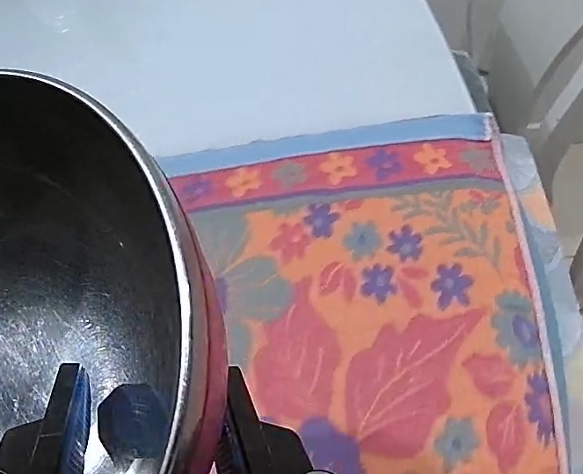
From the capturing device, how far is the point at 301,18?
550 millimetres

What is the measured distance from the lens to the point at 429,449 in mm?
286

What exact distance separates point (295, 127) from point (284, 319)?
0.178 metres

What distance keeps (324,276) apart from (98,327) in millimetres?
241

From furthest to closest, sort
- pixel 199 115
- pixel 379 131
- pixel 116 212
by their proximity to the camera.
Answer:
1. pixel 199 115
2. pixel 379 131
3. pixel 116 212

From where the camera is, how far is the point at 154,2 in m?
0.631

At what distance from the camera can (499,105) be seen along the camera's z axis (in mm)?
823

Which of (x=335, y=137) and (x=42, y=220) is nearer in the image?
(x=42, y=220)

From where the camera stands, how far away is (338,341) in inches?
13.18

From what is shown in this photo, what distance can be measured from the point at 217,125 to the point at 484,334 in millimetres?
288

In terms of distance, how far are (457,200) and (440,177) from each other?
25 millimetres

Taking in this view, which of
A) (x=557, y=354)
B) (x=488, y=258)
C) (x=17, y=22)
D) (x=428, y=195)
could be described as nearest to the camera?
(x=557, y=354)

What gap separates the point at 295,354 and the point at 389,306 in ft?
0.221

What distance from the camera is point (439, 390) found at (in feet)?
1.000

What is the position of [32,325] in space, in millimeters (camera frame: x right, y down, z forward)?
(-70, 25, 135)

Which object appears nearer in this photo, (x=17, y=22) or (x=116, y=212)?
(x=116, y=212)

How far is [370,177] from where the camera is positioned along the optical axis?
1.333ft

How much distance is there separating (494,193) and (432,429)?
0.571 feet

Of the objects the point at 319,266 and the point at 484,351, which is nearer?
the point at 484,351

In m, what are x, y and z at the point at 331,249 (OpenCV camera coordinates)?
(0.028, 0.008, 0.374)

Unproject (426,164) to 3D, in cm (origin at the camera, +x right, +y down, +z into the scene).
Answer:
(10.5, -5.4, 40.4)

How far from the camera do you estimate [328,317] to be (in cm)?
34.5

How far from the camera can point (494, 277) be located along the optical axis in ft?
1.111
